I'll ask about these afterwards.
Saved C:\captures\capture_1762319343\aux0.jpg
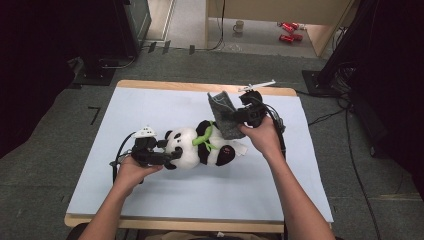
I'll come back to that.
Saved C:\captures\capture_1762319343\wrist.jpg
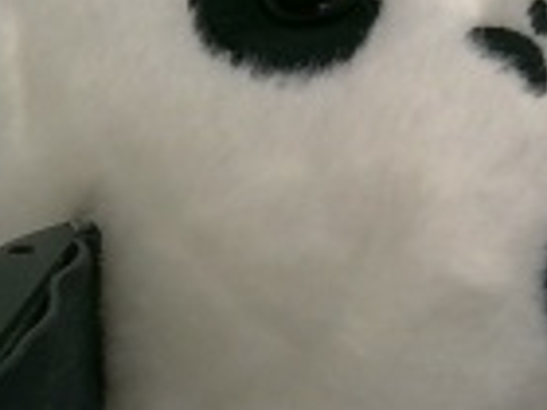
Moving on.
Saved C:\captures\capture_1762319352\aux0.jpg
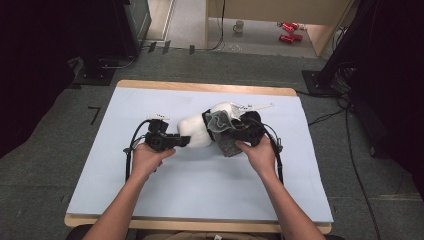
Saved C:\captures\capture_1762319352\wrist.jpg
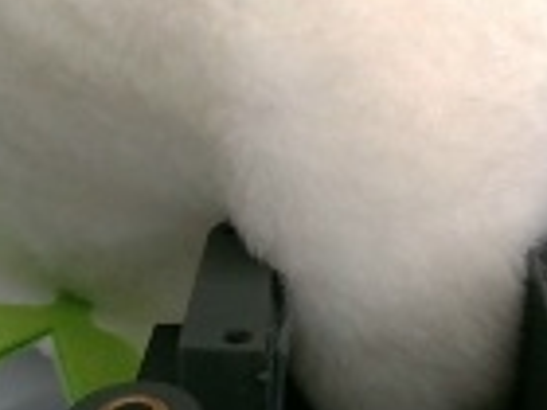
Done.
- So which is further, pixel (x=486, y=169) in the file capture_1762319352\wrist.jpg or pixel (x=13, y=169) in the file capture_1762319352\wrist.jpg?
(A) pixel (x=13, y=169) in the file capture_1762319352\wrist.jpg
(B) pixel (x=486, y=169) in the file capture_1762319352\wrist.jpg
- (A) pixel (x=13, y=169) in the file capture_1762319352\wrist.jpg
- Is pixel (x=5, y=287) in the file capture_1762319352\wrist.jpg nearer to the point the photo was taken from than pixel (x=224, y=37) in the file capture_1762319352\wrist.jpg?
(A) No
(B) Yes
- (A) No
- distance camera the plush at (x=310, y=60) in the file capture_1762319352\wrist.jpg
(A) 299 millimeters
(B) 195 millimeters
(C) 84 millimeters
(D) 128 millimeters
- (C) 84 millimeters
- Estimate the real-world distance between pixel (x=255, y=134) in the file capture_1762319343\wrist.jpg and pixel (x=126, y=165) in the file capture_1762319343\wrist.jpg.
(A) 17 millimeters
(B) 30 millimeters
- (A) 17 millimeters
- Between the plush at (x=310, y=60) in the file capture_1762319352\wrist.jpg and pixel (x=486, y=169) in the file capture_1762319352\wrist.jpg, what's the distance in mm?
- 21 millimeters
